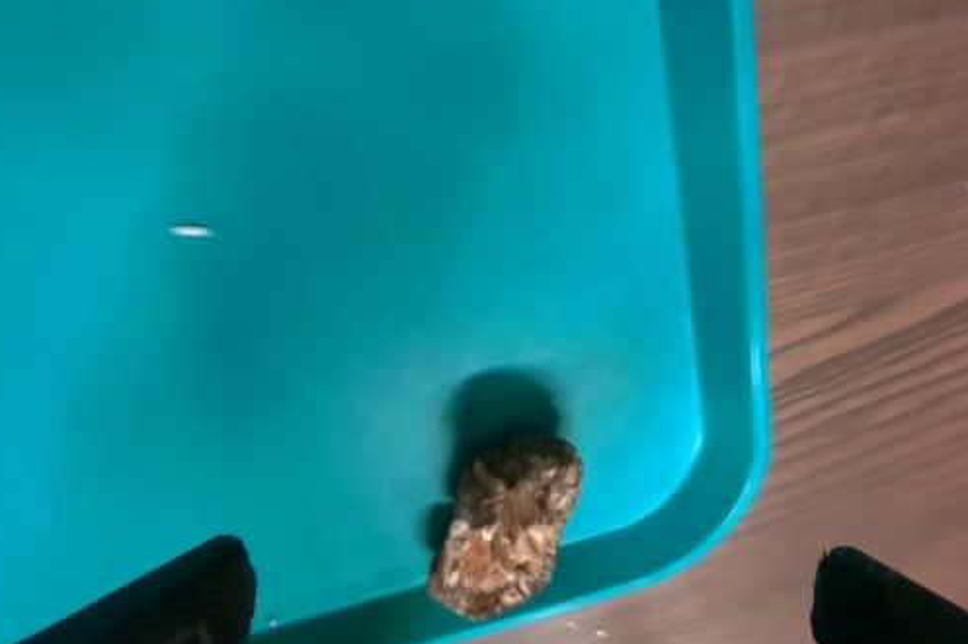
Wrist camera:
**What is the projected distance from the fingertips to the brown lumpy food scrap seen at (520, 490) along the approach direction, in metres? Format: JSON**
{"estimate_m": 0.060}

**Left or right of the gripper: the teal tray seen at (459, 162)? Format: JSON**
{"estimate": "left"}

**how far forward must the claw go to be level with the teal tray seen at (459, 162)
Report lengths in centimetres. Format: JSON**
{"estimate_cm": 8.3}

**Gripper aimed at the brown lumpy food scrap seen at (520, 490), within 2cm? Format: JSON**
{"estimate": false}

